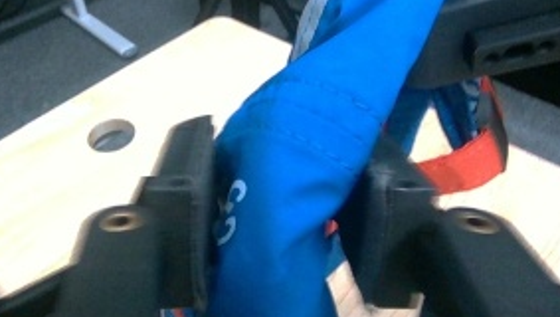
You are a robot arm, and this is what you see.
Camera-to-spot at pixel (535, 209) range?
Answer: about 15.5 in
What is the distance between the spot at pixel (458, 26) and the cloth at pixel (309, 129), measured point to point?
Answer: about 1.5 in
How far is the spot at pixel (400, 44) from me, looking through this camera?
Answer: about 3.5 in
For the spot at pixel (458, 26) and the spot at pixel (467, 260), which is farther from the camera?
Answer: the spot at pixel (458, 26)
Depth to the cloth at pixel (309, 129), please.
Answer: about 3.6 in
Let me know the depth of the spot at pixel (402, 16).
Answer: about 3.5 in
